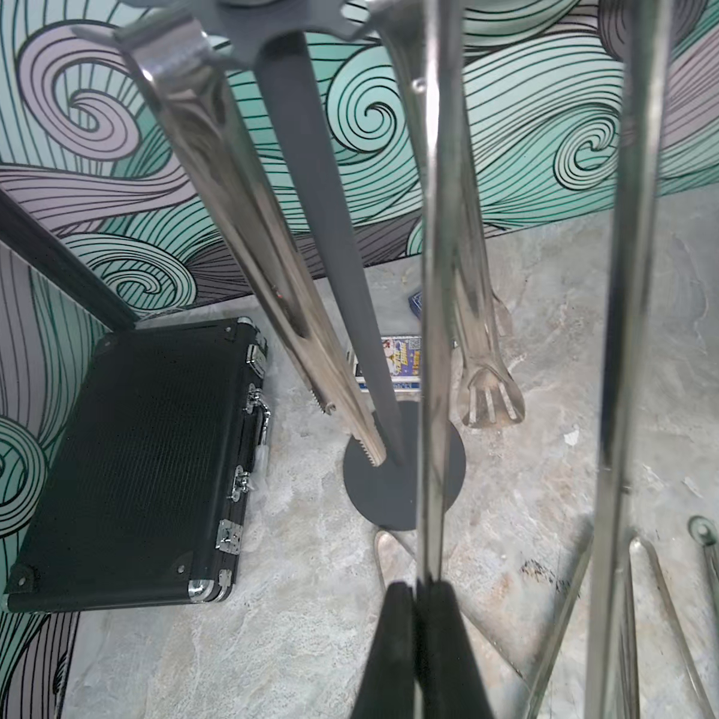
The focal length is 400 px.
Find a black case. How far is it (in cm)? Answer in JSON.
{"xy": [136, 525], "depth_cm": 41.3}
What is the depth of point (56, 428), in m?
0.494
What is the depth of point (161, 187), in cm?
50.1
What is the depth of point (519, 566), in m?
0.406
